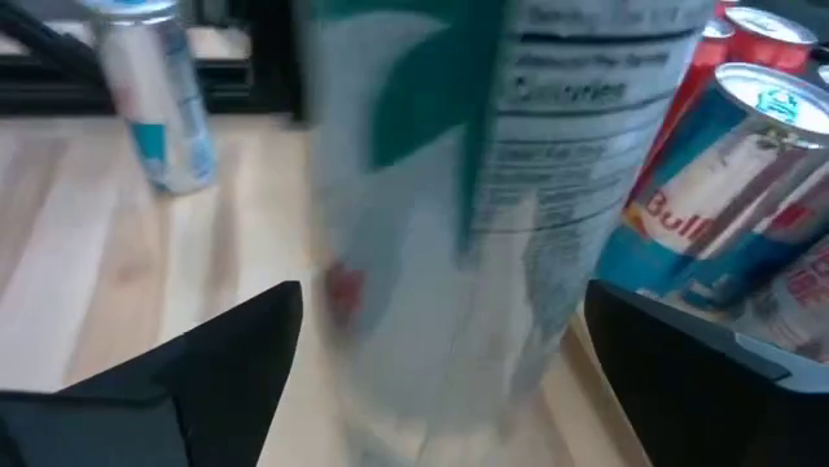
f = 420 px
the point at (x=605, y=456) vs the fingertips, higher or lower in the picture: lower
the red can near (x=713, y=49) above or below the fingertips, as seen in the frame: above
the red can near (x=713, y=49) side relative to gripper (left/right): right
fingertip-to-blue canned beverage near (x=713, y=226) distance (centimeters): 14.7
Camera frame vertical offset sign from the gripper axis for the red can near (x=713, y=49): up
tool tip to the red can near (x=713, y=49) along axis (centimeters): 17.1
